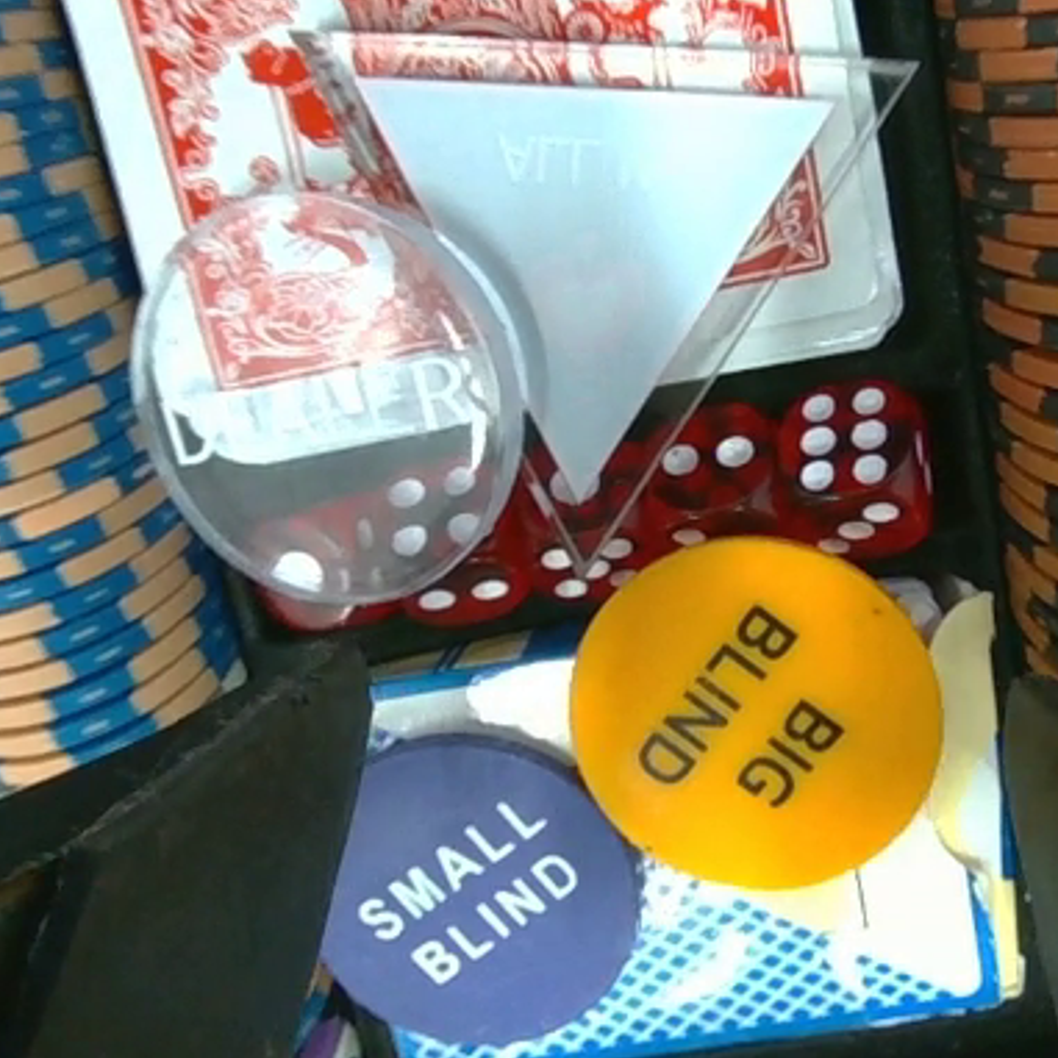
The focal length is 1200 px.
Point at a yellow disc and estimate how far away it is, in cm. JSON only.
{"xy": [751, 681], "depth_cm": 15.3}
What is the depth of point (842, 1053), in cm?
17.6
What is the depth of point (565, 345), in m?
0.143
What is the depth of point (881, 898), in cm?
16.7
